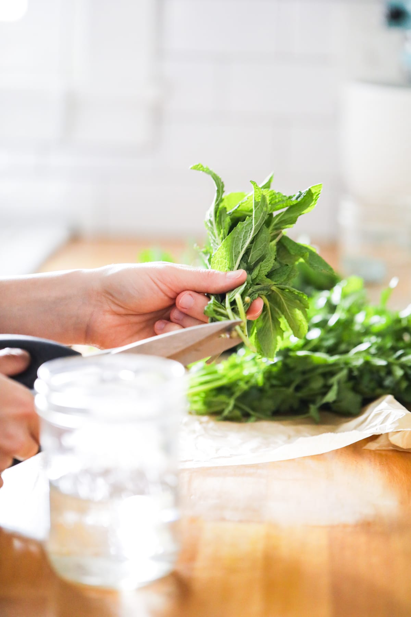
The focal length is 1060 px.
line length the glass jar at (112, 466) to the silver knife blade at (187, 343): 114 mm
required jaw opening for the glass jar at (112, 466): 76 mm
length estimate for the glass jar at (112, 466): 133 mm
width of the silver knife blade: 23 mm
est. length of the silver knife blade: 88 mm
the glass jar at (112, 466) observed depth: 614 mm
